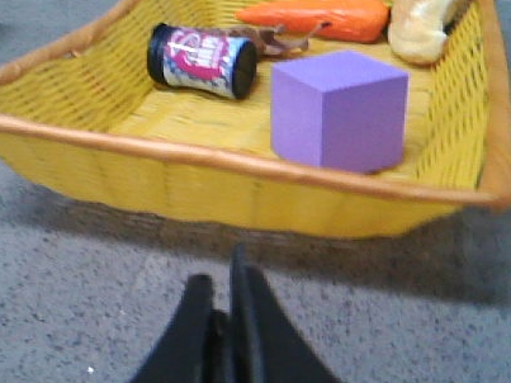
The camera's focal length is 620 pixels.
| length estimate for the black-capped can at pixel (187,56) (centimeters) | 8.6 |
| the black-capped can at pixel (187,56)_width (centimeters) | 4.5 |
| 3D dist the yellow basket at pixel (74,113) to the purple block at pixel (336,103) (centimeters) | 17.9 |
